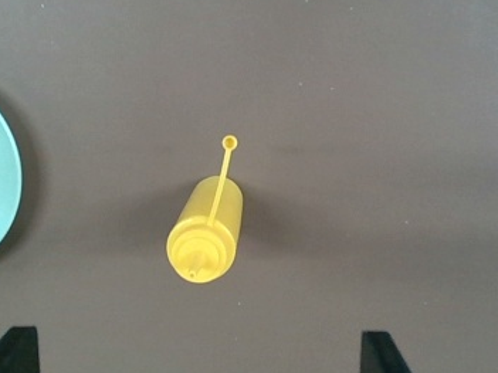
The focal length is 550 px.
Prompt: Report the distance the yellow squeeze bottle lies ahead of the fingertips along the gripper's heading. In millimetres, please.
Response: 201 millimeters.

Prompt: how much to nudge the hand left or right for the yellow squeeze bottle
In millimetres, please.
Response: 12 millimeters left.

